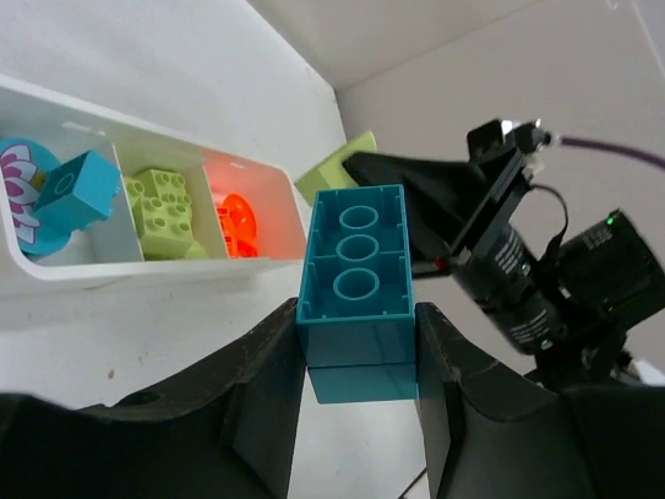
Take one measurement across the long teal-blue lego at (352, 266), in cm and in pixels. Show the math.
Actual size ≈ 7.2 cm
Opposite edges: (349, 189), (359, 399)
Size in the image = √((359 - 349)² + (399 - 189)²) = 210 px
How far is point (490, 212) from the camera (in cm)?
30.8
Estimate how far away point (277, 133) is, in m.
0.621
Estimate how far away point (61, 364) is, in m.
0.265
